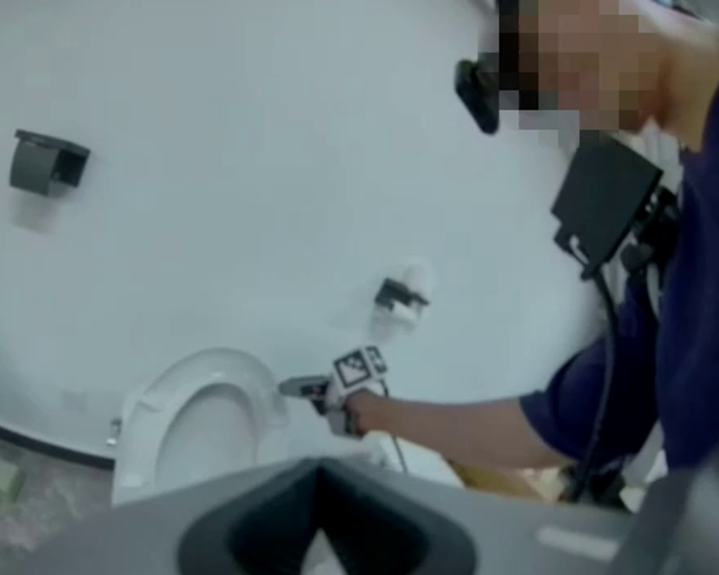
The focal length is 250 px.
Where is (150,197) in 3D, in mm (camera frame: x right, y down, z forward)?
(-499, -248, 480)

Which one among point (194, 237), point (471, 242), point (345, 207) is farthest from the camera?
point (471, 242)

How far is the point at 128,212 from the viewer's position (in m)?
0.46

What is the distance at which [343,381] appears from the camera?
375mm

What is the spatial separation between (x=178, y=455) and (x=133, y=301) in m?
0.43

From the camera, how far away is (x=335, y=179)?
72.0 cm

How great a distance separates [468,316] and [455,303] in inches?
5.82

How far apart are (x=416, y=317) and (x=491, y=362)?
95.0 centimetres

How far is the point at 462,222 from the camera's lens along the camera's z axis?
101.8cm

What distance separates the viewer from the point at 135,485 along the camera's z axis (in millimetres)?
275

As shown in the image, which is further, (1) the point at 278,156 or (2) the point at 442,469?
(2) the point at 442,469

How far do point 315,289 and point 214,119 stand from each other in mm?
555

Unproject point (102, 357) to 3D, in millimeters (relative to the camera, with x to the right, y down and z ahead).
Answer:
(-738, 171, 466)

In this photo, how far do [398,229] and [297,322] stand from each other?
18.26 inches

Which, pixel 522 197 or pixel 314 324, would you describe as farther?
pixel 522 197

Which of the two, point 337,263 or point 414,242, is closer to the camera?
point 337,263

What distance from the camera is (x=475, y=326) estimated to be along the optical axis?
1264 mm

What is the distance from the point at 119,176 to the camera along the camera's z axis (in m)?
0.42

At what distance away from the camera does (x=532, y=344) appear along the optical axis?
1.78 meters

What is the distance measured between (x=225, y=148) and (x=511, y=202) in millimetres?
1229

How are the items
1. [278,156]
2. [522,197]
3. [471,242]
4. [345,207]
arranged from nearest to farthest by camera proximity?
1. [278,156]
2. [345,207]
3. [471,242]
4. [522,197]

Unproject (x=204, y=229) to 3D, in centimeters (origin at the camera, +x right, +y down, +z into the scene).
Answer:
(-39.2, -16.6, 56.9)

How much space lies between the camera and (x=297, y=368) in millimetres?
810
